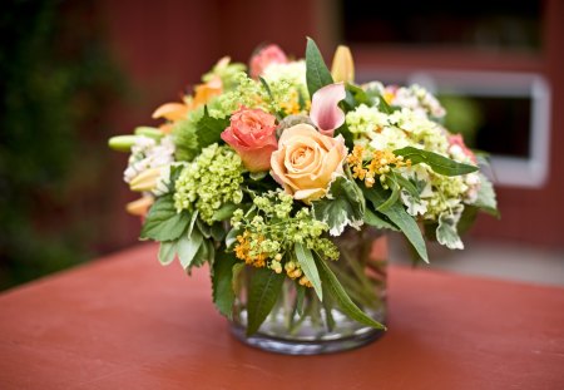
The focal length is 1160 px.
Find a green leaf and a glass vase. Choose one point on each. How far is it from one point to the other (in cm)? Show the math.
Green leaf: at (435, 161), depth ≈ 103.3 cm
Glass vase: at (316, 314), depth ≈ 109.8 cm
Difference in the image plane ≈ 17.7 cm
Depth difference = 109.8 - 103.3 = 6.5 cm
Straight-line distance = √(difference in the image plane² + depth difference²) = √(17.7² + 6.5²) = 18.9 cm
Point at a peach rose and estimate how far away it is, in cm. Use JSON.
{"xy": [307, 162], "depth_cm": 101.6}
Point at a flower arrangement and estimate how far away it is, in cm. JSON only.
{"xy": [297, 174], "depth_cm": 101.0}
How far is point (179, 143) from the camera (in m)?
1.106
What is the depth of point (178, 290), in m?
1.303
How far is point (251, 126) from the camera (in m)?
1.035
